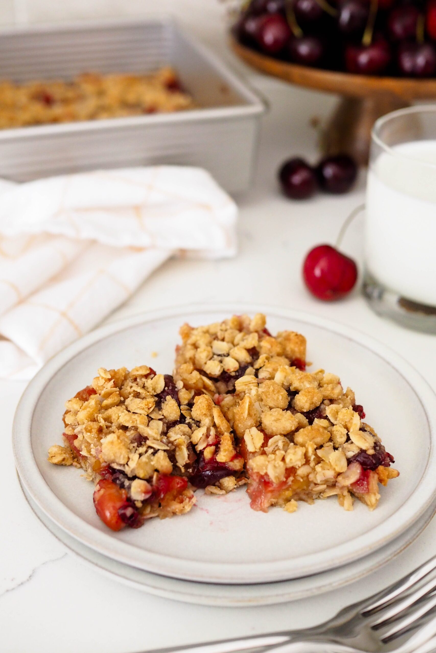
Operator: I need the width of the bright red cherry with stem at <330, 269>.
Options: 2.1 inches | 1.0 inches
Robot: 1.0 inches
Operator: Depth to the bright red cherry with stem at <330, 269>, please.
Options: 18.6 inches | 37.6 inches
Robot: 18.6 inches
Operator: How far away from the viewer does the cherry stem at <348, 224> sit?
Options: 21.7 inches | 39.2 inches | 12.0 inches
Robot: 21.7 inches
